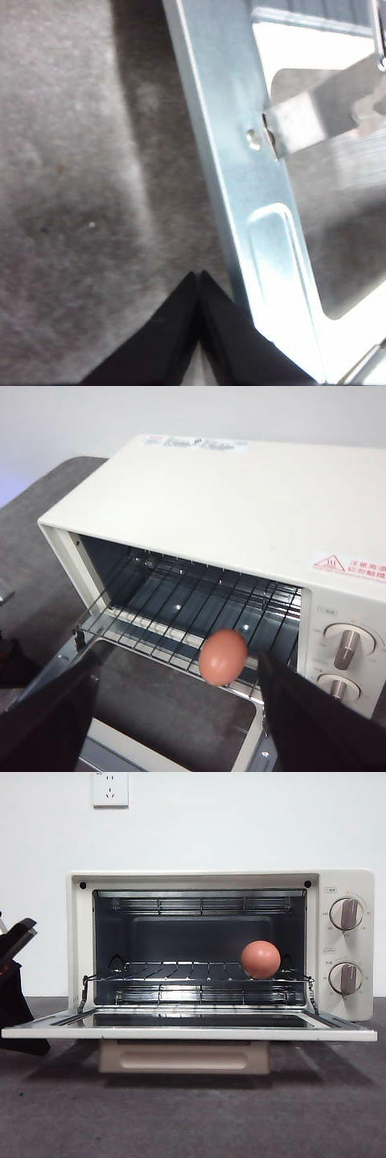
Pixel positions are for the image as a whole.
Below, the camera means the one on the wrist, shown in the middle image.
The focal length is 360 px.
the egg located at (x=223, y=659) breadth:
4.6 cm
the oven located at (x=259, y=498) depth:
34.5 cm
